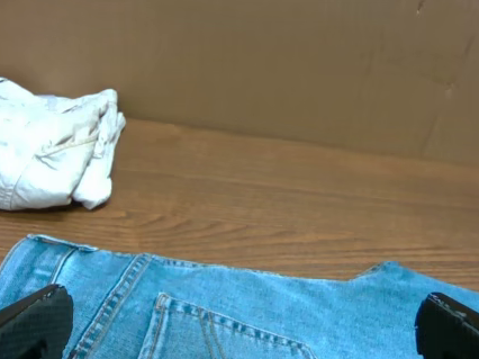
Q1. Need the left-right offset of the pocket at pixel (x=199, y=344) wrt the fingertips.
A1. Looks like 1.3 inches to the left.

Q2. How far are you from the jeans at pixel (x=177, y=317)? Measure from the fingertips.
A2. 7.8 inches from the fingertips.

Q3. Does the TCP fall short of the pocket at pixel (x=199, y=344) after 2 inches along its heading? Answer yes or no.
A3. yes

Q4. In the end effector frame, what up/down move lines me up with the pocket at pixel (x=199, y=344)?
A4. Nudge it 5.7 inches down.

